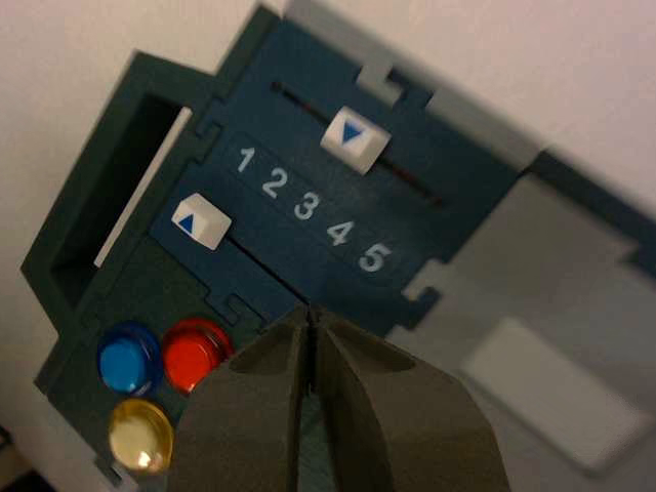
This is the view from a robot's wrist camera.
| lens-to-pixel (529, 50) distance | 21 centimetres |
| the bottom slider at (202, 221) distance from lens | 15 centimetres |
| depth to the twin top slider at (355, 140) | 14 centimetres |
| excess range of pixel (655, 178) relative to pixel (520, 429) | 6 centimetres |
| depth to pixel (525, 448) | 15 centimetres |
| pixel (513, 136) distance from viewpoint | 14 centimetres |
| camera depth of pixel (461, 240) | 15 centimetres |
